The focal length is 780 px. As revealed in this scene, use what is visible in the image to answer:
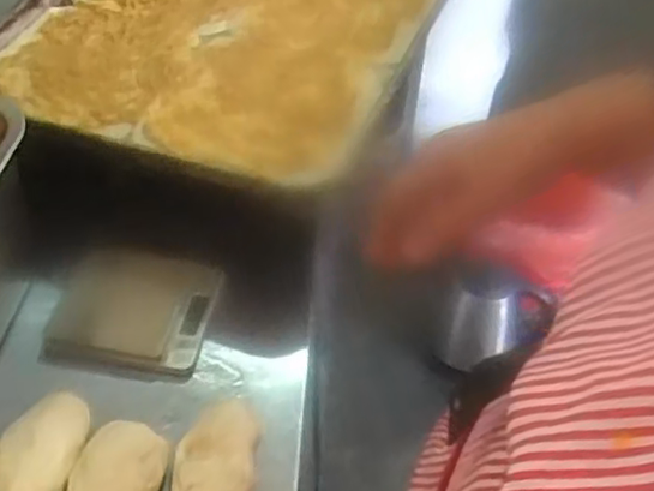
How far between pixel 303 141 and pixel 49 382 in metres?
0.291

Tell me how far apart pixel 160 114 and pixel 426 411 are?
1014 millimetres

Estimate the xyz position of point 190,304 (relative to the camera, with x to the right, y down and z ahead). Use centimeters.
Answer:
(-11.1, 4.8, 62.9)

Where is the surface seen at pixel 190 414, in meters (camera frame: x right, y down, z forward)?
(-0.101, 0.124, 0.567)

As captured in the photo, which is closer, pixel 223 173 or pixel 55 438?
pixel 55 438

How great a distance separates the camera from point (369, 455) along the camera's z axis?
1.446m

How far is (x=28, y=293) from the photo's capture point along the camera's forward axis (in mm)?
659

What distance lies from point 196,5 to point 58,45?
0.159m

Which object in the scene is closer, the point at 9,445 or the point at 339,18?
the point at 9,445

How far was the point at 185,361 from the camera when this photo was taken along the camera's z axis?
1.969 ft

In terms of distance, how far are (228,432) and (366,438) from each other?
38.28 inches

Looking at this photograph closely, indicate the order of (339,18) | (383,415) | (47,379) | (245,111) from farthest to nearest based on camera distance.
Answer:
(383,415) → (339,18) → (245,111) → (47,379)

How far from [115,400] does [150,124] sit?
24.1 centimetres

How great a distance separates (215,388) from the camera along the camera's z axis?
0.593 m

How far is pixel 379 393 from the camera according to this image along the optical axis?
1.521 meters

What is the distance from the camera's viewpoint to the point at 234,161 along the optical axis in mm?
647

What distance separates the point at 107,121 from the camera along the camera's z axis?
673mm

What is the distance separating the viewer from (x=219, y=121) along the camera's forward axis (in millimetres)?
671

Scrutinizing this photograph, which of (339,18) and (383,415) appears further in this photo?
(383,415)

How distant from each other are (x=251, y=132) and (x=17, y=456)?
32.4cm

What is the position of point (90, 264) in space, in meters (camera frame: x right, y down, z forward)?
(-0.205, 0.017, 0.661)

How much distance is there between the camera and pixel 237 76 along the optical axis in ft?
2.387

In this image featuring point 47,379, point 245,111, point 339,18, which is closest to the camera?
point 47,379
